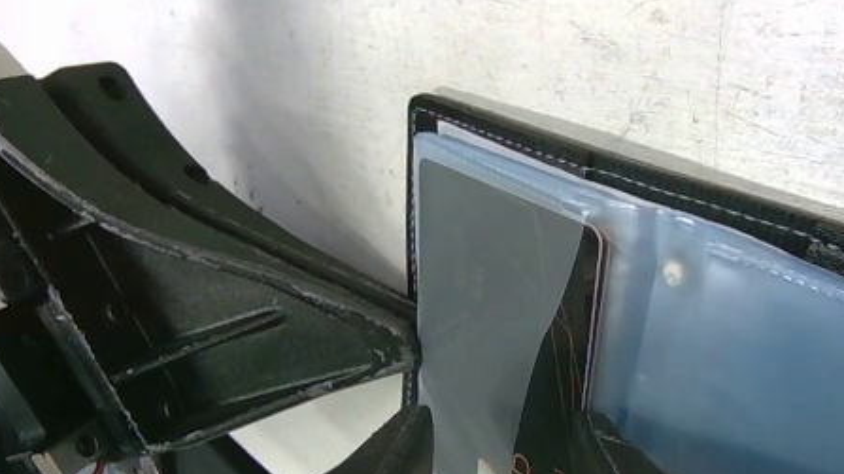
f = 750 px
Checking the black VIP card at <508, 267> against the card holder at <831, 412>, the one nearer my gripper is the black VIP card.
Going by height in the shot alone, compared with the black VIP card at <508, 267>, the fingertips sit lower.
